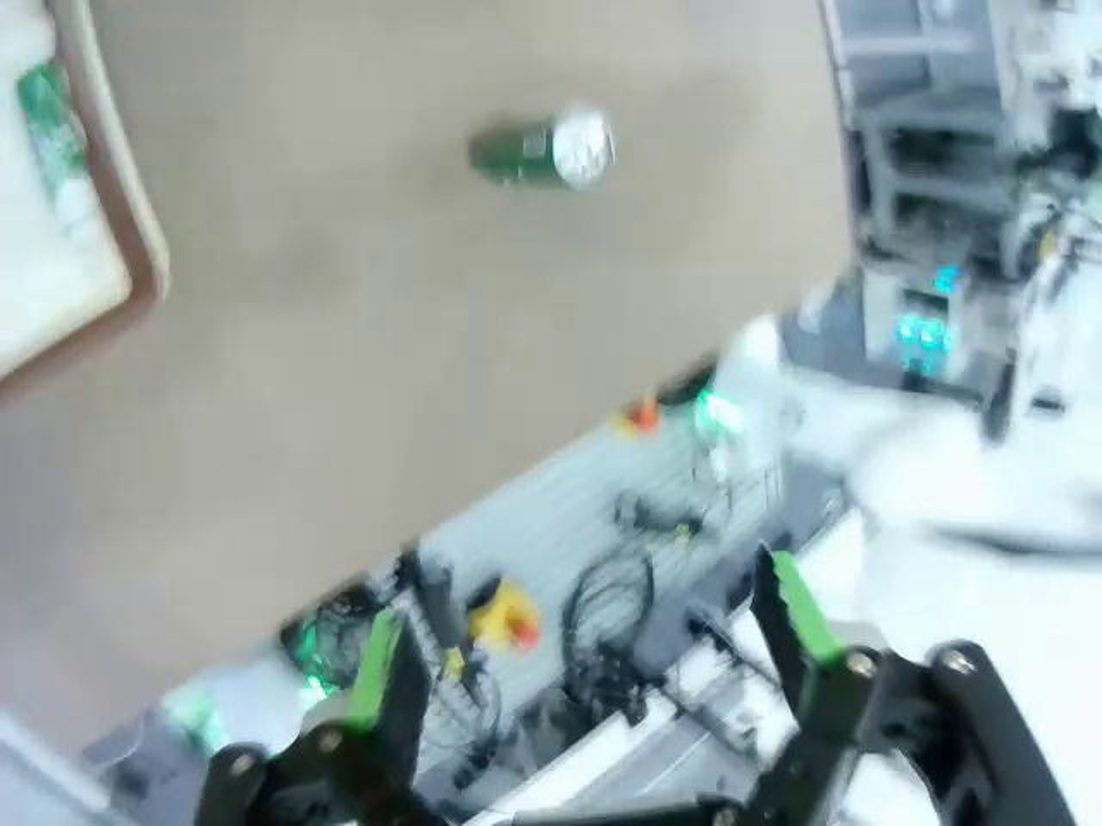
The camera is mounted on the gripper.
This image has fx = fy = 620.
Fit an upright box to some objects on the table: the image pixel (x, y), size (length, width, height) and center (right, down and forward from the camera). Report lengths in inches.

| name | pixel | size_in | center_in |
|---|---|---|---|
| green can | [574, 148] | [2.2, 2.0, 5.2] | [-0.5, -8.0, 17.8] |

